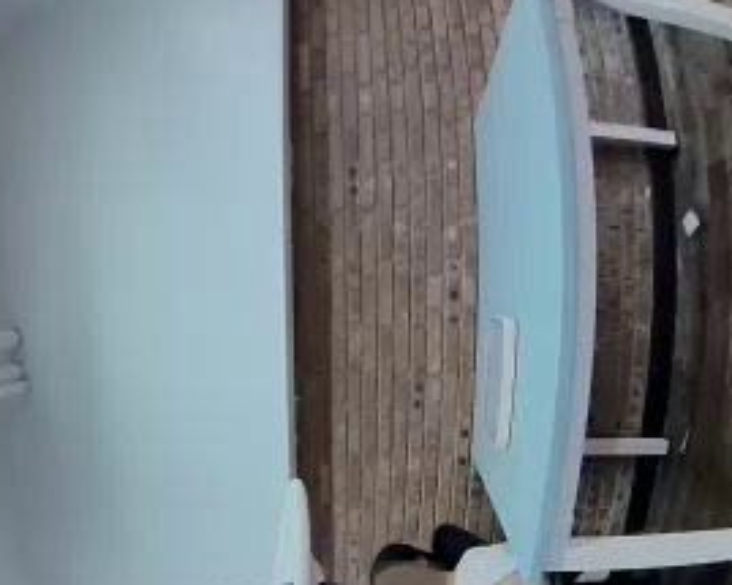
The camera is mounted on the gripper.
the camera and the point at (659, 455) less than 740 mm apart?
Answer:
nope
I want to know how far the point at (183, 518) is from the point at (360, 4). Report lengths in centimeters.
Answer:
223.2 cm
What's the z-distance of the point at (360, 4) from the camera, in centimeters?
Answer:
159.7 cm
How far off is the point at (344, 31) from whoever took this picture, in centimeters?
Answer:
159.7 cm
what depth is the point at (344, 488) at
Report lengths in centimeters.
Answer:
149.2 cm
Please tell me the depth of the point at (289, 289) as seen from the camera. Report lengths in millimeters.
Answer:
1442 mm
